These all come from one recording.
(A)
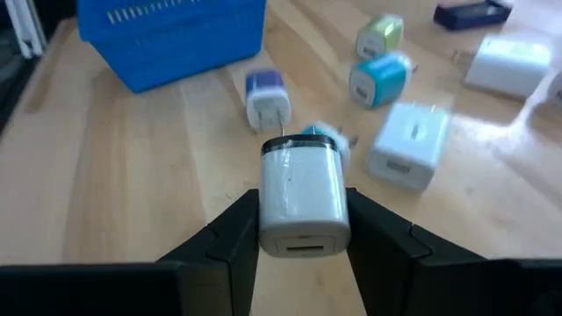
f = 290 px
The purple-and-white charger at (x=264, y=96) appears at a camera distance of 18.7 cm.
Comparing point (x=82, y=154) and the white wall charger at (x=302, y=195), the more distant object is point (x=82, y=154).
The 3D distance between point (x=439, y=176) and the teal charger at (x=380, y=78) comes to 7.5 cm.
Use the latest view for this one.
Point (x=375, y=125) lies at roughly 20.2 cm from the camera.
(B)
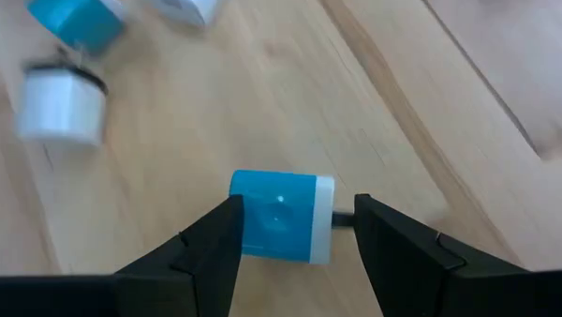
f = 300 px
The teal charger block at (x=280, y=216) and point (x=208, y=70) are 9.0 cm apart.
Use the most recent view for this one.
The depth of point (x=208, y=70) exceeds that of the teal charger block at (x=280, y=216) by 4.7 cm.
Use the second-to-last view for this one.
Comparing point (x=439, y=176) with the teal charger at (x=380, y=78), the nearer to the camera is point (x=439, y=176).
